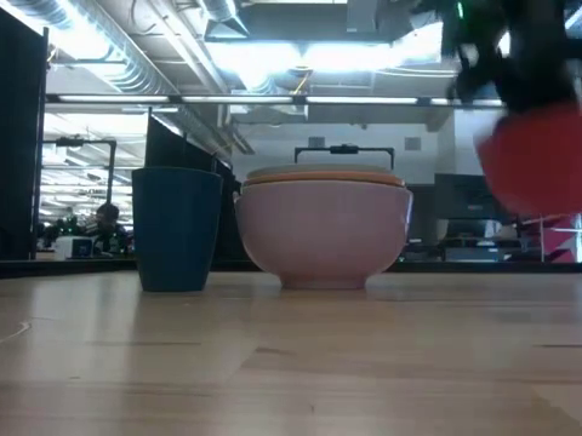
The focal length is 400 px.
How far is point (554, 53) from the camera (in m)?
0.331
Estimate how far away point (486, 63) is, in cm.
39.5
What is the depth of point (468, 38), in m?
0.444
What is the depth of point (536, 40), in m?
0.339
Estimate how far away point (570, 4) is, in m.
0.438
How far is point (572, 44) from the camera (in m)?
0.330
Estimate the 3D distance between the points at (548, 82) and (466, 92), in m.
0.077
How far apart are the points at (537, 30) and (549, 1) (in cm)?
3.6
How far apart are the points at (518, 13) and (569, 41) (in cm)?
12.2
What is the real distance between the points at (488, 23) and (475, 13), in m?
0.017
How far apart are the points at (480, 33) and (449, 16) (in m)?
0.040
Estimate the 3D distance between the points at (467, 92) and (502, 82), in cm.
4.0
